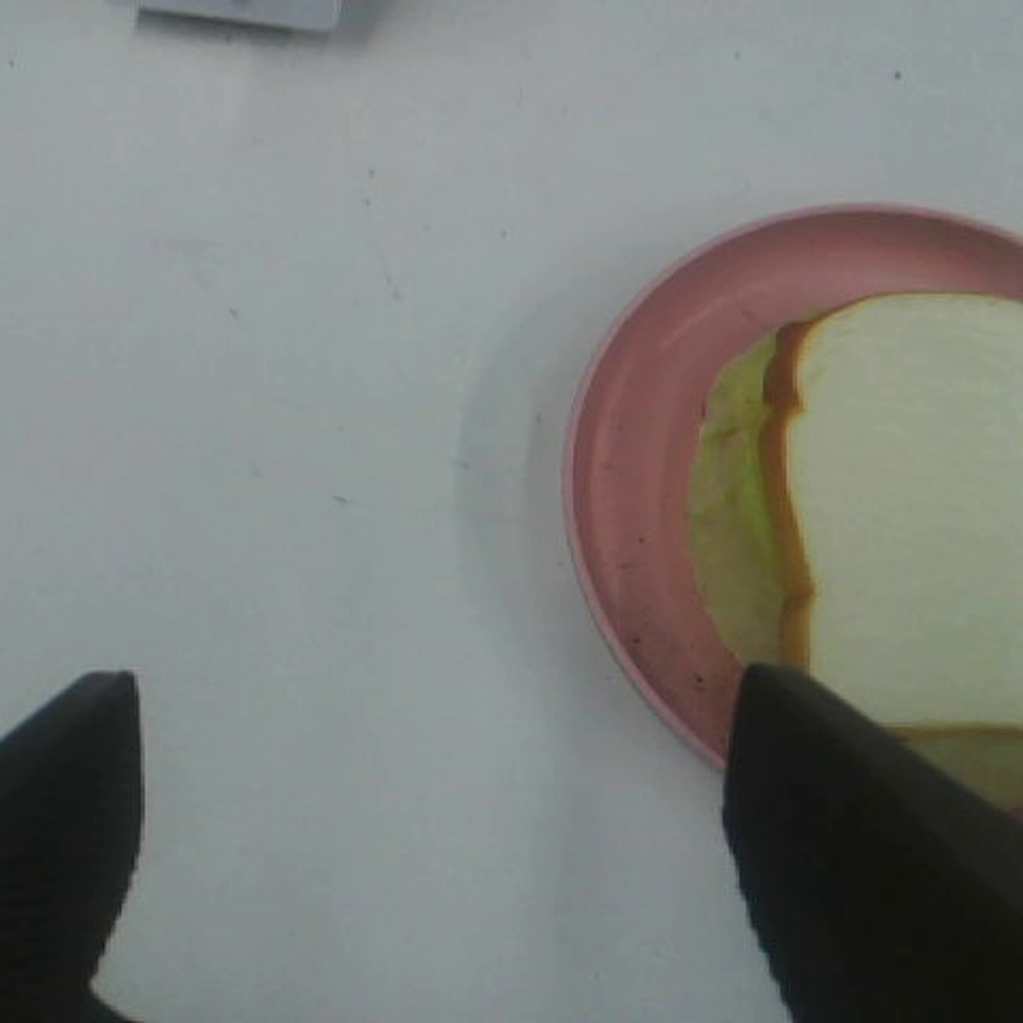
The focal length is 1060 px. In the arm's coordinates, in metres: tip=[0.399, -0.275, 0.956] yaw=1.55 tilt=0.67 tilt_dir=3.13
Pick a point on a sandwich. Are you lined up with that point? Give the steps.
Sandwich: pixel (928, 533)
Where the gripper would land if lowered straight down: (420, 782)
Offset right in the image ≈ 0.143 m
Offset up in the image ≈ 0.068 m
Image right, in the arm's axes = (cos(yaw), sin(yaw)) = (cos(1.55), sin(1.55)) = (0.021, 1.000)
Image up, in the arm's axes = (-sin(yaw), cos(yaw)) = (-1.000, 0.021)
Move = offset right × image right + offset up × image up = 0.143 × (0.021, 1.000) + 0.068 × (-1.000, 0.021) = (-0.065, 0.144) m
Goal = tip + move = (0.399, -0.275) + (-0.065, 0.144) = (0.334, -0.131) m
Distance to move = √((-0.065)² + 0.144²) = 0.158 m
Lined up (within 0.02 m)? 0.158 ≥ 0.02, so no
